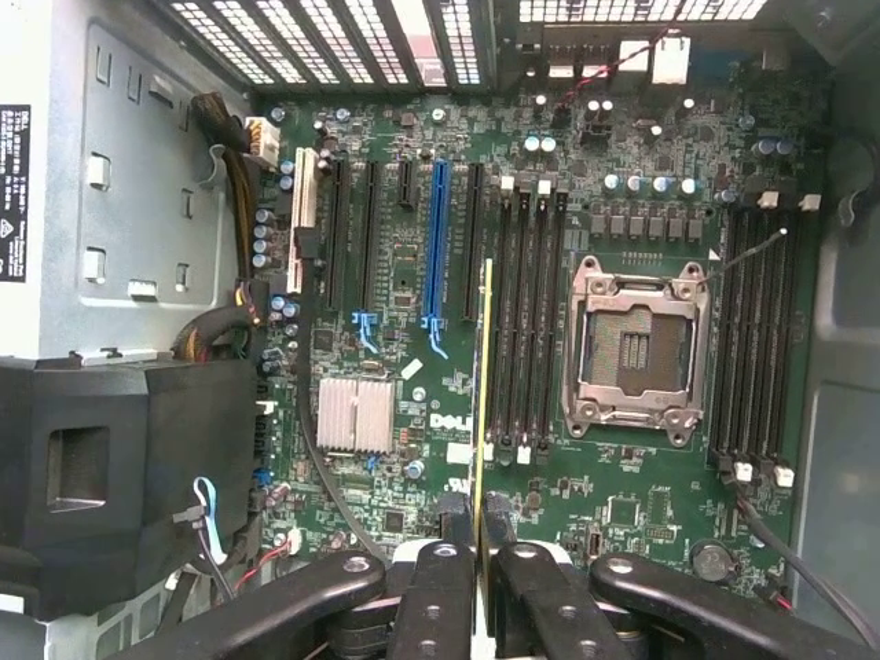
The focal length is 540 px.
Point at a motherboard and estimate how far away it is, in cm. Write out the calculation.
Position in the image: (646, 336)
Endpoints: (287, 289), (809, 330)
Apparent span = sqrt((809 - 287)^2 + (330 - 289)^2) = 524 px
Real span ≈ 29.4 cm
Depth = focal length * real span / apparent span = 540 * 29.4 / 524 = 30.3 cm
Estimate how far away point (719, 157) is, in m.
0.297
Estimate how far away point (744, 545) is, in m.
0.300
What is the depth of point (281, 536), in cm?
33.9
